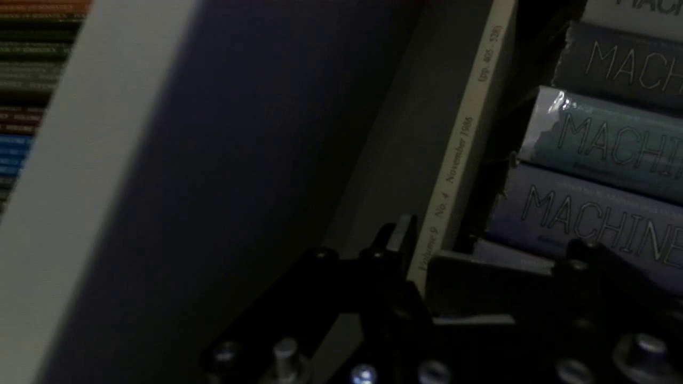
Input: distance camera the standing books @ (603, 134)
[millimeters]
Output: 184
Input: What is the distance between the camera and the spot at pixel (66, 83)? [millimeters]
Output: 78
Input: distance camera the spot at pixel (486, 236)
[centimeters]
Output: 19.7
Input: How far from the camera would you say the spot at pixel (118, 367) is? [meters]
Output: 0.103
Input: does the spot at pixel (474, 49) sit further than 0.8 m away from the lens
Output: No
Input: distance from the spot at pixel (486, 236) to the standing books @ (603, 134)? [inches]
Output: 3.0
